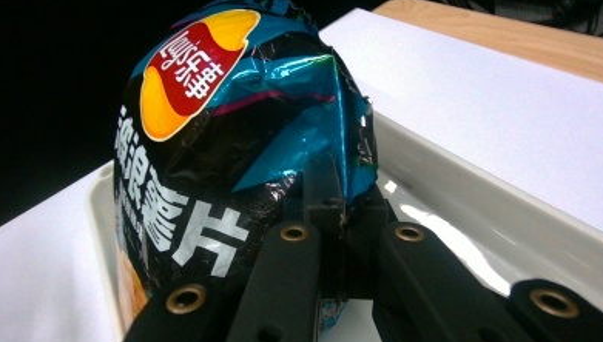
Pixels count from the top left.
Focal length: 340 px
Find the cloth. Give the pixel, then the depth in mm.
not in the image
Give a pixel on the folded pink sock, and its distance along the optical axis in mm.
not in view
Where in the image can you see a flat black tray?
not in frame
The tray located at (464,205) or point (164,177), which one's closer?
point (164,177)
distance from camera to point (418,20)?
391 millimetres
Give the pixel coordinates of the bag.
(227,136)
